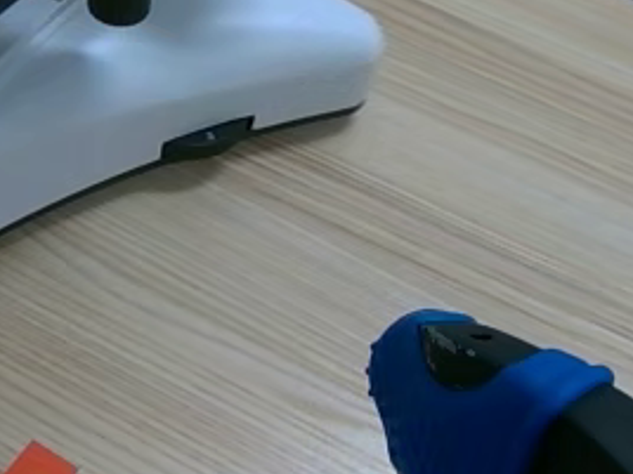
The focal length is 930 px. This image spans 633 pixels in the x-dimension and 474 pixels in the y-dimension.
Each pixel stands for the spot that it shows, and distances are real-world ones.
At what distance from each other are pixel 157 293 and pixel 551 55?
0.840 feet

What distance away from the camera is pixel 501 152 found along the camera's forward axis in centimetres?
44.4

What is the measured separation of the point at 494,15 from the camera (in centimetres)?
51.2

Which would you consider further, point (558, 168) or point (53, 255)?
point (558, 168)

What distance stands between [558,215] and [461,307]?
0.245 ft

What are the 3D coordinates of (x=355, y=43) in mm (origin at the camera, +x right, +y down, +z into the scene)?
(15, -81, 406)

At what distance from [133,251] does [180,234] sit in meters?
0.02

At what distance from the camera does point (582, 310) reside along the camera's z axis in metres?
0.39

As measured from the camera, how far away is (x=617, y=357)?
0.38 m

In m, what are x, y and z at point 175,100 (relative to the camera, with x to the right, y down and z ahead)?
(-0.054, -0.052, 0.356)

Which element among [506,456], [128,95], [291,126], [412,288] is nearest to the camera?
[506,456]

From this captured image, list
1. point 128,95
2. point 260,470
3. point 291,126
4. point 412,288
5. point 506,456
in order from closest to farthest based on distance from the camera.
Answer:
point 506,456
point 260,470
point 128,95
point 412,288
point 291,126

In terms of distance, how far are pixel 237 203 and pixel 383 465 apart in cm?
12.6

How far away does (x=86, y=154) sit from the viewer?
1.112 feet

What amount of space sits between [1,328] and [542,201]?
240mm

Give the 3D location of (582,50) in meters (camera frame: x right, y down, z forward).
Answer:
(0.132, -0.093, 0.507)

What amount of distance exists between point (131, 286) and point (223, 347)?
0.04 m

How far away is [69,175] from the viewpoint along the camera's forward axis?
0.34 metres

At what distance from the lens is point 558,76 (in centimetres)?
48.9

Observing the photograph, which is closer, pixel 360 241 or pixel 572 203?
pixel 360 241

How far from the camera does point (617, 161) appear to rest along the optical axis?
0.46m

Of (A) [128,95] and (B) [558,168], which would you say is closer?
(A) [128,95]

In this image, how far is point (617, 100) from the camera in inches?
19.13
